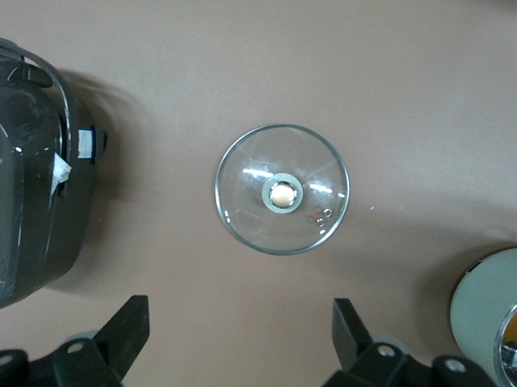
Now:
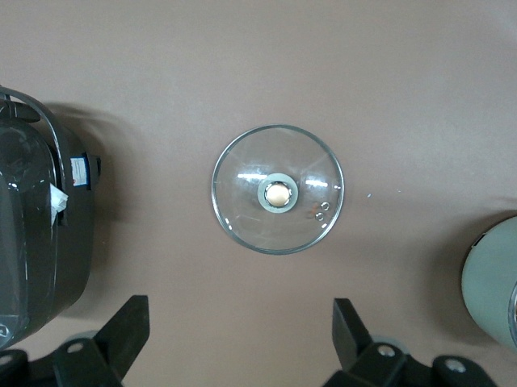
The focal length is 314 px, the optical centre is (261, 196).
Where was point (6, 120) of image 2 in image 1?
[18, 82]
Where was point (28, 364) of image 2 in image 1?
on the gripper
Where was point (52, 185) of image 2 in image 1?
[56, 155]
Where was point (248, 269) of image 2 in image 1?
[241, 265]
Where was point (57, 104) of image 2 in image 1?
[71, 72]
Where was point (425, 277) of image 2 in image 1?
[415, 296]
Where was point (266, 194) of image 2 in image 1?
[270, 193]
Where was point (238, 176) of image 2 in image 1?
[244, 170]
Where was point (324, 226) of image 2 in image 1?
[322, 232]
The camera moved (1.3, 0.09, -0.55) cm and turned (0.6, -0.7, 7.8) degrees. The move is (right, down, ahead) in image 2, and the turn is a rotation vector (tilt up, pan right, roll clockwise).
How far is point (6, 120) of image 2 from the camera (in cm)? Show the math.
Same point in image 1: (18, 82)
Lens distortion: small
Corrected for the turn = (18, 82) rotated by (-0.6, 0.7, -7.8) degrees = (12, 120)
Disparity in x = 12 - 6 = 6 px, too small to triangulate
Estimated depth: about 42.9 cm
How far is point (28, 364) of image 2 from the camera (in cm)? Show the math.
Same point in image 1: it moves with the camera, so can't triangulate
Estimated depth: about 10.1 cm
